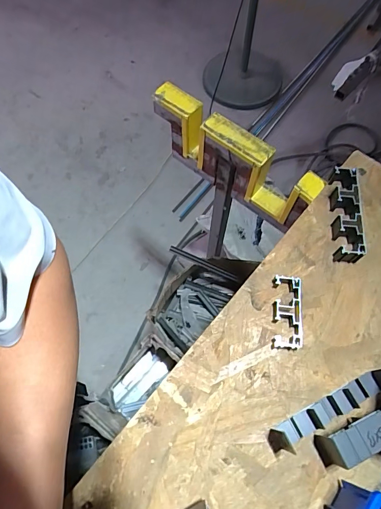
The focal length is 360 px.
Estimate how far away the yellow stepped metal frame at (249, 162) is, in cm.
63.5
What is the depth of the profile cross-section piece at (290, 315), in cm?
45.0
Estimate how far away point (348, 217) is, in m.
0.481
